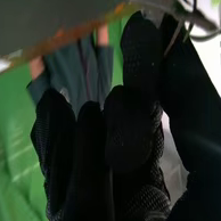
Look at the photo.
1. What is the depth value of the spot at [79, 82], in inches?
I'd say 31.8 inches.
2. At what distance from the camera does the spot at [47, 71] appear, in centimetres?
It's roughly 76.1 centimetres from the lens.
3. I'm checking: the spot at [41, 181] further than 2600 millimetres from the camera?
no
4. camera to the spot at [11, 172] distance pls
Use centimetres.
Looks like 114.6 centimetres.
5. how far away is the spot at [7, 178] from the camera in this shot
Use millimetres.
Roughly 1134 millimetres.
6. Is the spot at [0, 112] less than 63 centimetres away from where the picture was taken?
no
